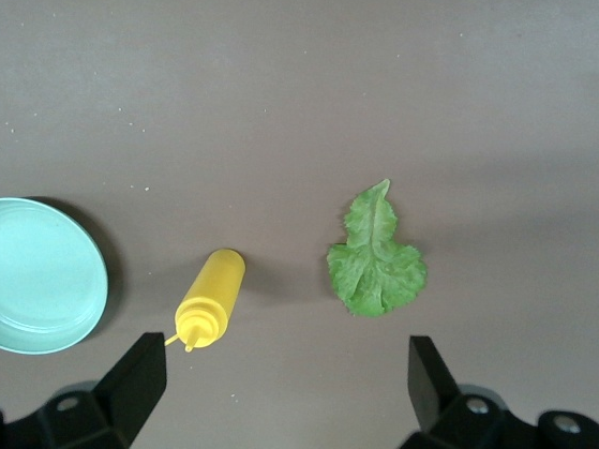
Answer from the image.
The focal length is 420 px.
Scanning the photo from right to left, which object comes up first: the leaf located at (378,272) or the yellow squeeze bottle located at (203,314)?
the leaf
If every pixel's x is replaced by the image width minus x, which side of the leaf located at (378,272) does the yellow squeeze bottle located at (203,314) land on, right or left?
right
